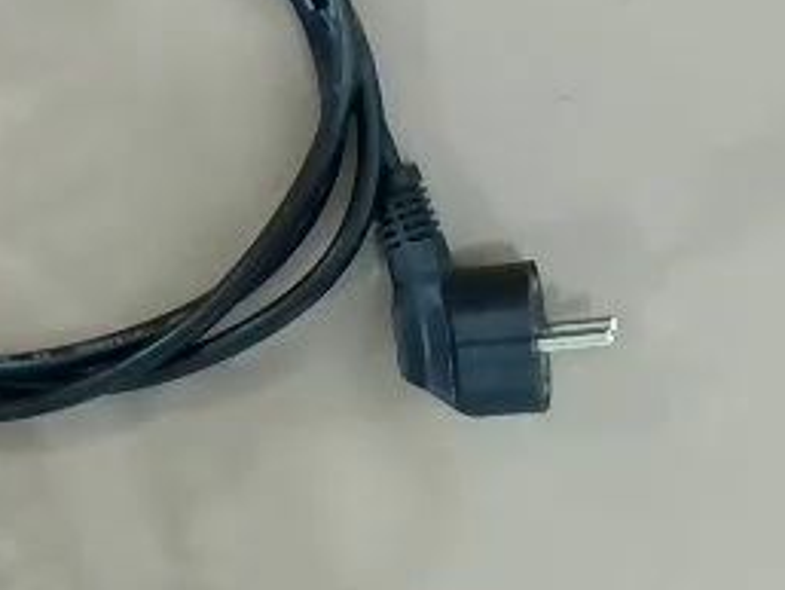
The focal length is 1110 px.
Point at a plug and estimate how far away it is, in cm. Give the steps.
Pixel: (474, 331)
Edges: (407, 380), (496, 263)
Apparent size = sqrt((496 - 407)**2 + (380 - 263)**2) = 147 px
True size ~ 3.5 cm
Distance from the camera = focal length * true size / apparent size = 1110 * 3.5 / 147 = 26.4 cm
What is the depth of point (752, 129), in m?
0.283
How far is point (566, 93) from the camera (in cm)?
27.7
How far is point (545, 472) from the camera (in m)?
0.298
